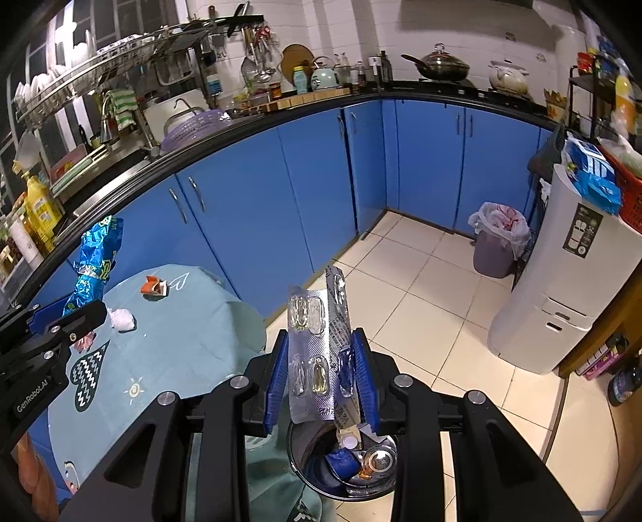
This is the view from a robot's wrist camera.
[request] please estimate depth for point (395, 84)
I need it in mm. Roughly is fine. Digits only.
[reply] 1288
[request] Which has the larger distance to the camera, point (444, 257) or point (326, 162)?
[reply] point (444, 257)
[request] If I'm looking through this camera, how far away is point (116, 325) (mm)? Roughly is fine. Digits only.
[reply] 343
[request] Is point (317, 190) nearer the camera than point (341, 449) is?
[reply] No
